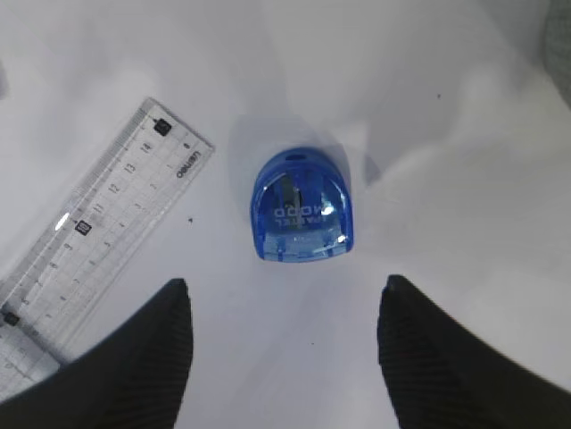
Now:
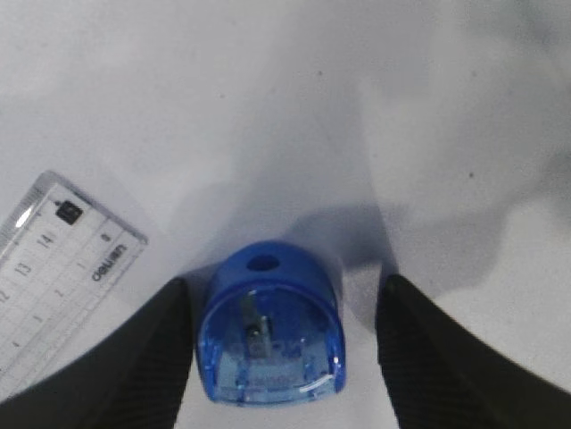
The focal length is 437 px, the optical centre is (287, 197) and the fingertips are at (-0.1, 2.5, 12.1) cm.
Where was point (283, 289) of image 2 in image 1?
[310, 170]
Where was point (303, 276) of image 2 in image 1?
[324, 165]
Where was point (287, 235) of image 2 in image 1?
[312, 144]
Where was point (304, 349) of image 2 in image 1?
[324, 221]
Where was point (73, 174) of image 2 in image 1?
[166, 99]
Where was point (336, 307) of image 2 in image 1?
[347, 192]
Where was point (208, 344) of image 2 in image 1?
[258, 218]
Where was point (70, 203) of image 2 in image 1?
[164, 120]
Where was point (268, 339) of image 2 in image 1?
[299, 211]
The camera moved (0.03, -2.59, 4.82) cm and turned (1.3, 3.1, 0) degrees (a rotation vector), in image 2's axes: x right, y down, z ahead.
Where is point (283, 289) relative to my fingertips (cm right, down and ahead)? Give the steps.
Match in image 1: (310, 170)
Lens distortion: small
Corrected for the turn = (310, 170) rotated by (-1.3, -3.1, 0) degrees = (286, 180)
Disparity in y = 180 - 289 = -109 px
Pixels from centre = 180 - 197 = -17 px
Depth = (focal length × move down - pixels from centre × move ahead) / disparity = (437 × (-2.59) - (-17) × 4.82) / (-109) = (-1131.83 - (-81.94)) / (-109) = -1049.89 / (-109) = 9.6 cm
Right of the camera = (x - centre x) × depth / focal length = (283 - 287) × 9.6 / 437 = -0.1 cm
Down from the camera = (y - centre y) × depth / focal length = (289 - 197) × 9.6 / 437 = 2.0 cm
Offset = (right, down, depth) - fingertips = (-0.1, 2.0, 9.6) - (-0.1, 2.5, 12.1) = (0.0, -0.5, -2.5) cm
Would closing now pinch that exact spot? maybe
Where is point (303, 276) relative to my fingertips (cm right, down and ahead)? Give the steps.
Match in image 1: (324, 165)
Lens distortion: small
Corrected for the turn = (324, 165) rotated by (-1.3, -3.1, 0) degrees = (300, 175)
Disparity in y = 175 - 276 = -101 px
Pixels from centre = 175 - 197 = -22 px
Depth = (focal length × move down - pixels from centre × move ahead) / disparity = (437 × (-2.59) - (-22) × 4.82) / (-101) = (-1131.83 - (-106.04)) / (-101) = -1025.79 / (-101) = 10.2 cm
Right of the camera = (x - centre x) × depth / focal length = (303 - 287) × 10.2 / 437 = 0.4 cm
Down from the camera = (y - centre y) × depth / focal length = (276 - 197) × 10.2 / 437 = 1.8 cm
Offset = (right, down, depth) - fingertips = (0.4, 1.8, 10.2) - (-0.1, 2.5, 12.1) = (0.5, -0.7, -1.9) cm
Would closing now pinch that exact spot? maybe
